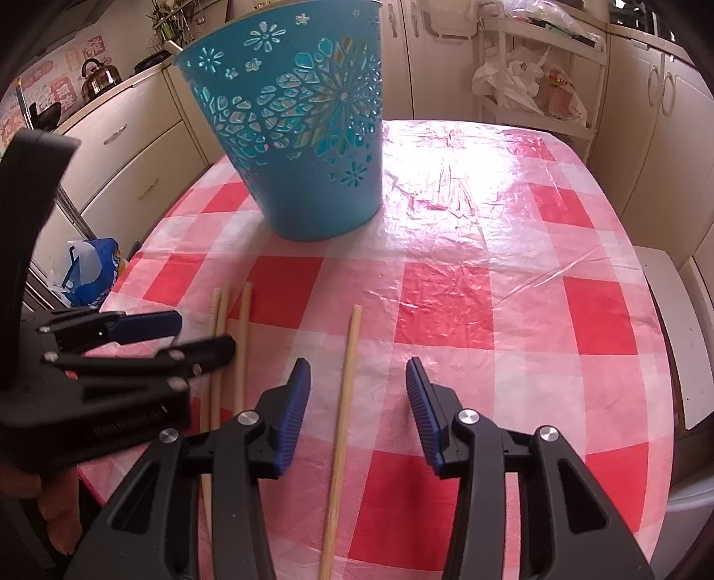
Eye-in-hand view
the spot at (225,437) camera distance: 6.6 cm
the spot at (385,277) observed depth: 17.1 cm
the spot at (386,148) → the spot at (525,392) length: 27.0 cm
dist the spot at (385,277) to the spot at (418,180): 11.3 cm
the spot at (418,180) z-depth: 22.6 cm
the spot at (548,219) distance to camera: 17.8 cm
dist the spot at (389,113) to the spot at (548,219): 96.7 cm
measured depth of the spot at (389,113): 88.8 cm
